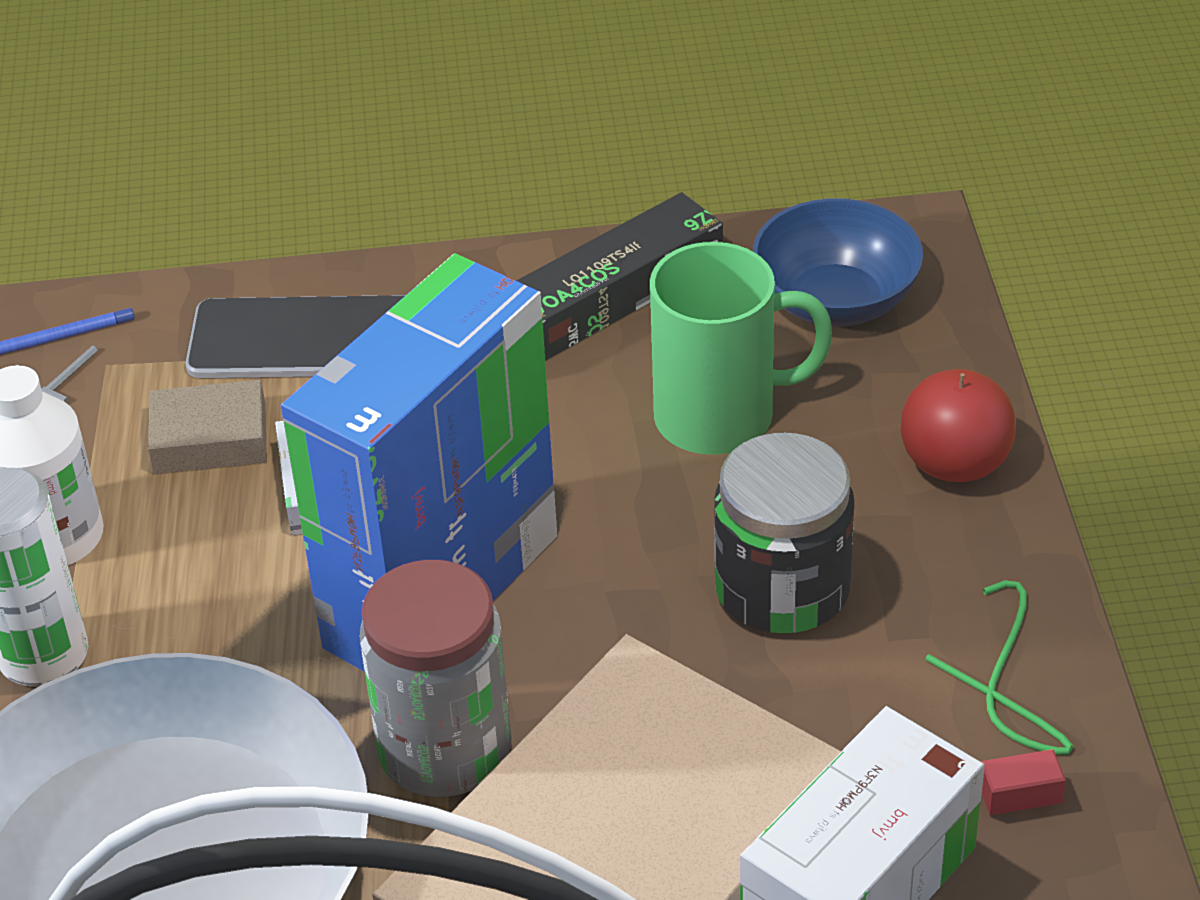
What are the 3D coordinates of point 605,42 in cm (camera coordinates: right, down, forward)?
(0.7, -51.6, 322.2)

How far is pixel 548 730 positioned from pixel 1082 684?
30.7cm

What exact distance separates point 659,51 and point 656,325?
1716 mm

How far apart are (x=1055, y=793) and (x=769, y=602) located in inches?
7.71

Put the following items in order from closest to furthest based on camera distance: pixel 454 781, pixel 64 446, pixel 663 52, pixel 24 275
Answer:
1. pixel 454 781
2. pixel 64 446
3. pixel 24 275
4. pixel 663 52

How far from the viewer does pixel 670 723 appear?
1.403 metres

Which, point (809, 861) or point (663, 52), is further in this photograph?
point (663, 52)

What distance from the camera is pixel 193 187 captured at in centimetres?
304.2

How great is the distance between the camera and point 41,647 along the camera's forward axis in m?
1.446

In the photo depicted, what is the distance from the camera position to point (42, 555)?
1.405 metres

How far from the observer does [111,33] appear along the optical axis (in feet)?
10.744

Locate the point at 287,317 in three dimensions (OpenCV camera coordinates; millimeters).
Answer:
(-207, -88, 1683)

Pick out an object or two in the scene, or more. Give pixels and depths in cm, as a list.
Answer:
- jar [783,533]: 142.0 cm
- can [35,587]: 141.4 cm

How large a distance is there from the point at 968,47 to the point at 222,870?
227.7 centimetres

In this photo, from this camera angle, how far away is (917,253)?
166.1 cm

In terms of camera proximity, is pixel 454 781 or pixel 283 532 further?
pixel 283 532

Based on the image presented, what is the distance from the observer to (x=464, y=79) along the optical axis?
3177 mm

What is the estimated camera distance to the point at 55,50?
10.671ft
